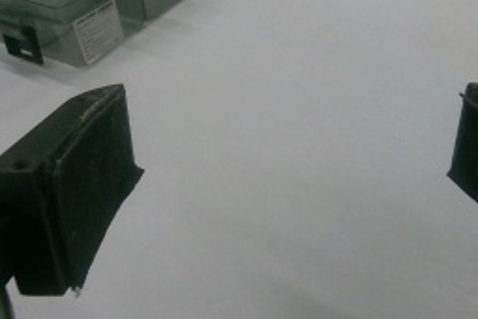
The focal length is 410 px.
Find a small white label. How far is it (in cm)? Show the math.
Location: (96, 27)
Edge pixels: (89, 14), (110, 48)
Span in the image = √((110 - 89)² + (48 - 14)²) = 40 px
Real span ≈ 2.6 cm
Depth = focal length · real span / span in the image = 410 · 2.6 / 40 = 26.6 cm
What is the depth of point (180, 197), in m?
0.178
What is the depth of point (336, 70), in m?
0.245
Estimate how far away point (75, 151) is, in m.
0.074
